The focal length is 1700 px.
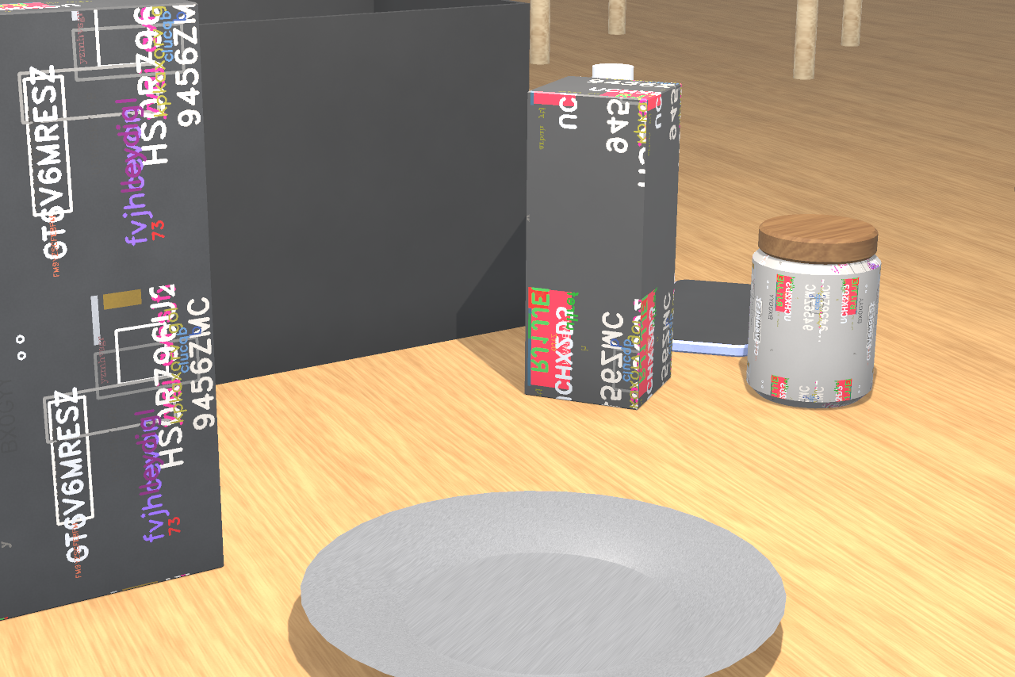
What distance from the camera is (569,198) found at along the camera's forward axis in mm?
990

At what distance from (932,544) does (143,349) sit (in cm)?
38.7

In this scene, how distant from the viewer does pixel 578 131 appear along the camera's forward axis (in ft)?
3.21

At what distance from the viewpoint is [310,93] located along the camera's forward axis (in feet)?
3.41

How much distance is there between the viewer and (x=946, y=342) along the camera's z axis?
114.8 cm

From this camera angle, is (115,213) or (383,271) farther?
(383,271)

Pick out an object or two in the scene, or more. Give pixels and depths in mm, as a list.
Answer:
- phone (711,318): 1169 mm
- plate (542,589): 766 mm

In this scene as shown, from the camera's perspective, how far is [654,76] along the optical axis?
2324 mm

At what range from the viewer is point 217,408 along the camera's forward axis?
1.01 meters

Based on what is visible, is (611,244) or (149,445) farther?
(611,244)

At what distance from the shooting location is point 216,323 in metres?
1.04

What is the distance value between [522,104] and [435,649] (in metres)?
0.51

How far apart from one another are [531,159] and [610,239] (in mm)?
66

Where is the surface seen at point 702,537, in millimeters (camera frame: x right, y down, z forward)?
(91, 93, 796)

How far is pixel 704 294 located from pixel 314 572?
1.788 ft

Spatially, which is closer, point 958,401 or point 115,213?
point 115,213

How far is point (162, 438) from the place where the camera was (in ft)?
2.50

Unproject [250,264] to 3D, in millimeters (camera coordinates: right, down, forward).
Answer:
(-158, -45, 1044)
